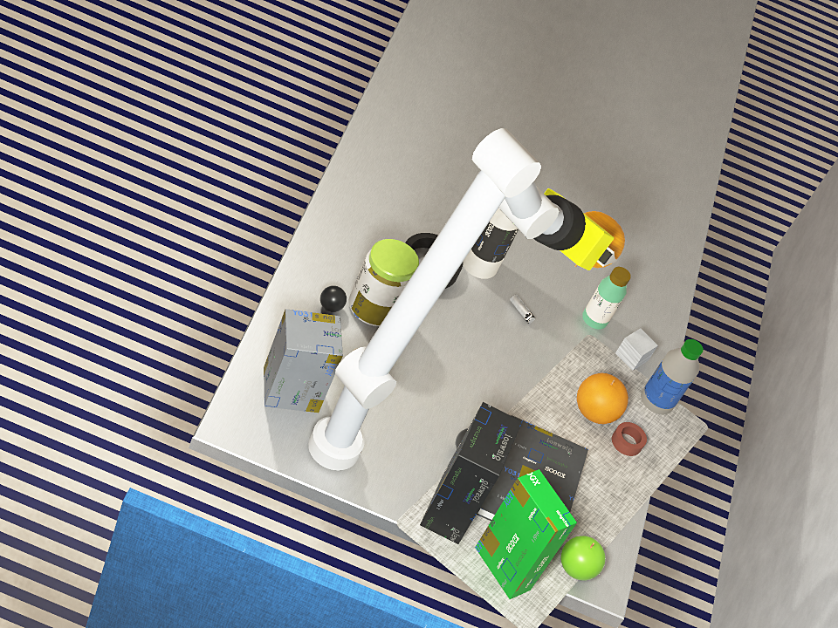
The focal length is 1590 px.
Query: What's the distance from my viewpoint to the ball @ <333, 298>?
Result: 2.35m
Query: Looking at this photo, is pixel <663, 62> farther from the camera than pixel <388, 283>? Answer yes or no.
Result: yes
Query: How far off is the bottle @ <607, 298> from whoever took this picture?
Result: 2.47m
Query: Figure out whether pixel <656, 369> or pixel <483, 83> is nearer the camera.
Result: pixel <656, 369>
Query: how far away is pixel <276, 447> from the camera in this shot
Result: 2.19m
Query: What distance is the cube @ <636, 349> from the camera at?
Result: 2.46m
